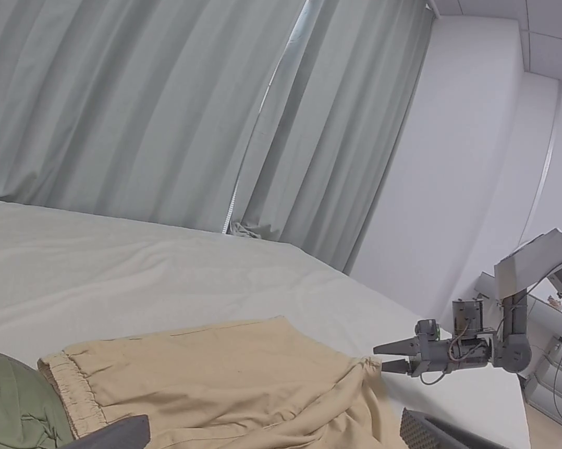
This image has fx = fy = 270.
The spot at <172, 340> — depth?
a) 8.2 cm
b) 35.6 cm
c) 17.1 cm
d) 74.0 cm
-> b) 35.6 cm
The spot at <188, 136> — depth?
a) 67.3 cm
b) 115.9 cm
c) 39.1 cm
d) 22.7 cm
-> b) 115.9 cm
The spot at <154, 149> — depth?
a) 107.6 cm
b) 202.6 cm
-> a) 107.6 cm
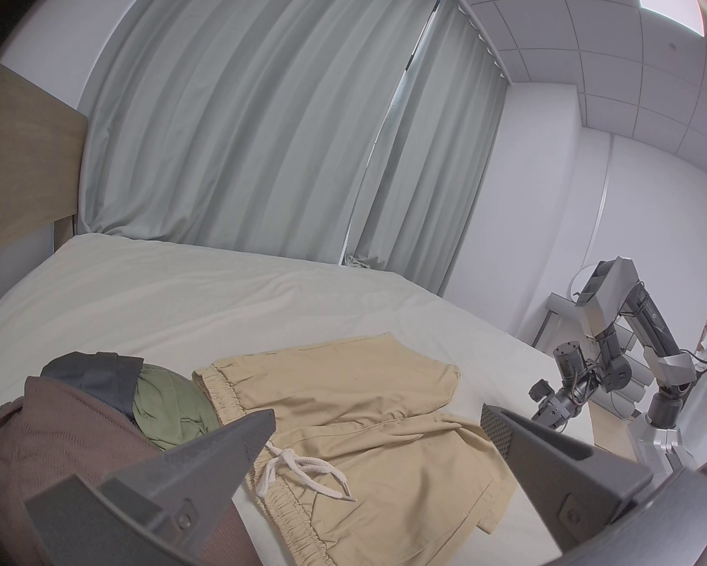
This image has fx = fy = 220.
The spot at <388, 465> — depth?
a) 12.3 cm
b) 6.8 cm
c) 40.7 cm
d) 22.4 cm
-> d) 22.4 cm
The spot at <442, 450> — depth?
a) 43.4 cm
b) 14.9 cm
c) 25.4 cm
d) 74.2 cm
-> c) 25.4 cm
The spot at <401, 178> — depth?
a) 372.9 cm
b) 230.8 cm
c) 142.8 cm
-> c) 142.8 cm
